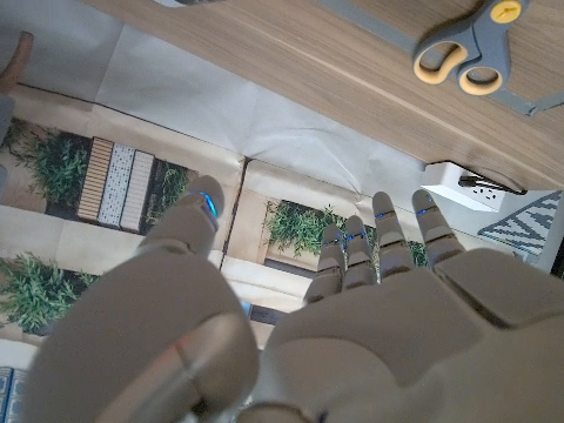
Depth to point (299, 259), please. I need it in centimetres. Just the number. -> 52.2
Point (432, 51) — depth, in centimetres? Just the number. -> 22.8
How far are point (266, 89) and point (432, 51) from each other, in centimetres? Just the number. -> 33.1
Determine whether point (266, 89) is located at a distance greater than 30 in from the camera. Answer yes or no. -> No
